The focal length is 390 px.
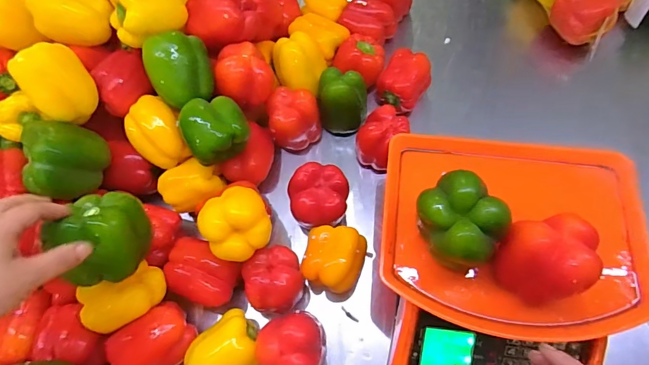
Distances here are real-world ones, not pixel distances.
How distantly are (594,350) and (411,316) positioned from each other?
0.685 feet

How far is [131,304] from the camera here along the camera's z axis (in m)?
0.449

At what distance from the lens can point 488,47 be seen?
0.727 metres

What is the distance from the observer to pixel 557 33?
70.7cm

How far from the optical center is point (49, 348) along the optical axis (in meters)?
0.456

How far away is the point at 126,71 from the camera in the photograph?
529 mm

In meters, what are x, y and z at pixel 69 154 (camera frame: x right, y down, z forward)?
(-0.303, -0.033, 0.478)

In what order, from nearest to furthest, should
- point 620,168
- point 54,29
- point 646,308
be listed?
point 646,308 → point 620,168 → point 54,29

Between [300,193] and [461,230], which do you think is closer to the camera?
[461,230]

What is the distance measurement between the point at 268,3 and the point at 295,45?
0.093 meters

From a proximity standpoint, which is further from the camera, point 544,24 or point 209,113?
point 544,24

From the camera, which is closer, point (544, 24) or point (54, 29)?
point (54, 29)

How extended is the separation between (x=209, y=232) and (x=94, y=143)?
20.5cm

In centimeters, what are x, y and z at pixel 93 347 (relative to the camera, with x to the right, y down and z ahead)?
(-27.5, 19.8, 47.0)

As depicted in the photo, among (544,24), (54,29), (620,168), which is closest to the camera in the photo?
(620,168)

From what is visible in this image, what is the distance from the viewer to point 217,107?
502mm

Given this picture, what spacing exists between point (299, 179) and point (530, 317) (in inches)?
12.24

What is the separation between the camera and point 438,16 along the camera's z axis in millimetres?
751

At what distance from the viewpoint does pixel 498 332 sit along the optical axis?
0.394m

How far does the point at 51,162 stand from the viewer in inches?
18.46

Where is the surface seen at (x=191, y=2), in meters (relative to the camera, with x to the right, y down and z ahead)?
(-0.181, -0.246, 0.548)

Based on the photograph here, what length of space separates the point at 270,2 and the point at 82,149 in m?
0.350

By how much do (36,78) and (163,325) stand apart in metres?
0.324
